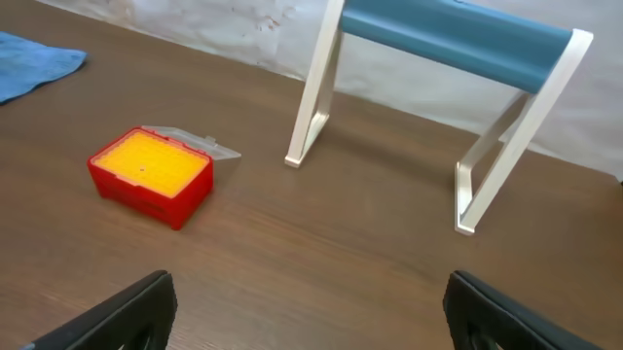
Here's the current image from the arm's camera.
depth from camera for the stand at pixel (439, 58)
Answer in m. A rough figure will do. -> around 0.40 metres
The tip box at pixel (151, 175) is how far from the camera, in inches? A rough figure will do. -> around 15 inches
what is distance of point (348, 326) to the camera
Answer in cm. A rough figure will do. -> around 35 centimetres
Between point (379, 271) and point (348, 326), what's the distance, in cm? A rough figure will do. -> around 8 centimetres
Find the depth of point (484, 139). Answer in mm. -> around 519 millimetres
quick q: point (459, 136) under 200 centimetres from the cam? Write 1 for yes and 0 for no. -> 1
